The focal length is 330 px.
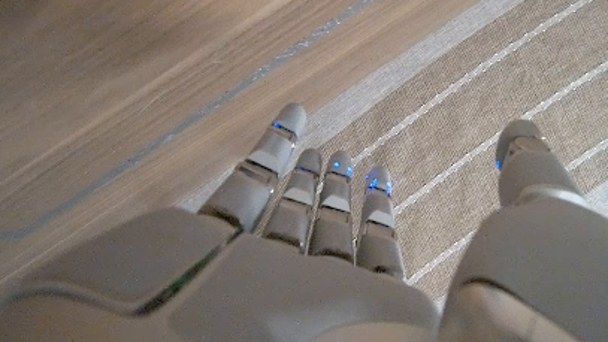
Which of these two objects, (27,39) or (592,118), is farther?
(592,118)

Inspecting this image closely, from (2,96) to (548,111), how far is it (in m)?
0.623

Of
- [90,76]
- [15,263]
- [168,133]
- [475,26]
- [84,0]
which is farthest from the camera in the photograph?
[475,26]

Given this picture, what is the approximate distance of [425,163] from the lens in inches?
20.55

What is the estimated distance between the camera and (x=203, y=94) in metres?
0.301

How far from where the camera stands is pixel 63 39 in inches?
6.94

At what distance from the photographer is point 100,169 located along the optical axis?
33.0 cm

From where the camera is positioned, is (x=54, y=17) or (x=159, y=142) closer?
(x=54, y=17)

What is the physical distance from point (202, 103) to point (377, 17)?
0.195 meters

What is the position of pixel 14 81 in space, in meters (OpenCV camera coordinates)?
(-0.132, -0.039, 0.186)

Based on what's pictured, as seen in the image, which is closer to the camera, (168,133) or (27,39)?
(27,39)

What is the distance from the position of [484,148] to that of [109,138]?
1.621 feet

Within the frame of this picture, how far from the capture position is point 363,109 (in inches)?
21.33

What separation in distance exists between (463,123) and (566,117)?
0.172m

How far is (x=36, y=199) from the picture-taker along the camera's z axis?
12.41 inches

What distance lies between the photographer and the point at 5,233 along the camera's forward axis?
13.65 inches

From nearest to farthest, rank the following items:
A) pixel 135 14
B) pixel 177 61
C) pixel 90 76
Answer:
pixel 135 14 < pixel 90 76 < pixel 177 61

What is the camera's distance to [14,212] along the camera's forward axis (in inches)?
12.46

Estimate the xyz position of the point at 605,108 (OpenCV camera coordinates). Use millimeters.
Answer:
(498, -97, 464)

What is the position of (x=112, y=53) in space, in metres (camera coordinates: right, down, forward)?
(-0.098, -0.058, 0.201)

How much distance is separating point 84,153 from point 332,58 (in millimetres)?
246

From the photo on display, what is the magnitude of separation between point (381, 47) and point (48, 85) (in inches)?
14.22

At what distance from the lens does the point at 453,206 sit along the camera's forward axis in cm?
51.3
